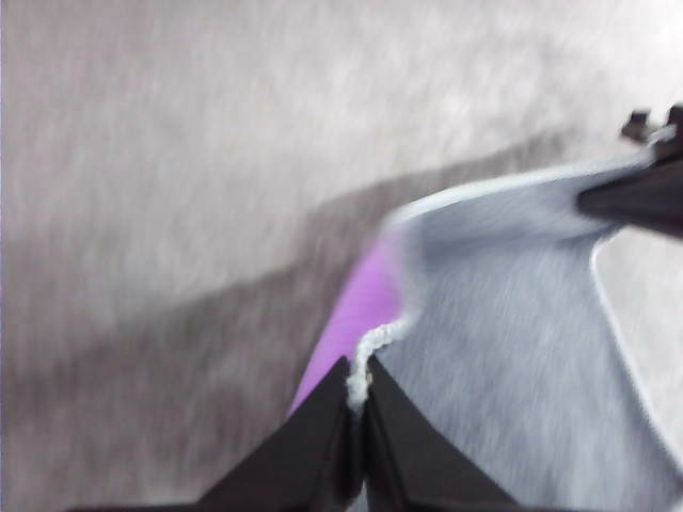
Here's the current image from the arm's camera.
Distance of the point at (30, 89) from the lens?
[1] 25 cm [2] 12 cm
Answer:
[2] 12 cm
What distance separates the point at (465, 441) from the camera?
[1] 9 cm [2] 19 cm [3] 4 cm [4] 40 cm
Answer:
[2] 19 cm
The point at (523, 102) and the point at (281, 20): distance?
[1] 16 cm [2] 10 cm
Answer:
[1] 16 cm
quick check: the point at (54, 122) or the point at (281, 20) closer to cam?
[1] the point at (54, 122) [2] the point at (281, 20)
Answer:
[1] the point at (54, 122)
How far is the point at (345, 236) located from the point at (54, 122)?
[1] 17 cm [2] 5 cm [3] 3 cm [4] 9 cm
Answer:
[4] 9 cm
